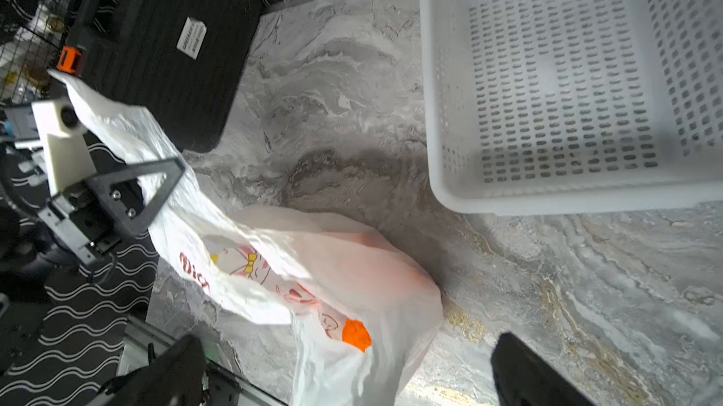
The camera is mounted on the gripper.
Operator: Which way to the basket at [611, 83] from the tool tip, left or right?
Robot: Right.
Operator: What is the projected distance from the fingertips to the basket at [611, 83] along the approach direction? A rough figure will do.
Robot: Roughly 12 inches.
Operator: which way in the cam pic up or down so the jaws face the basket at [611, 83]
Robot: Up.
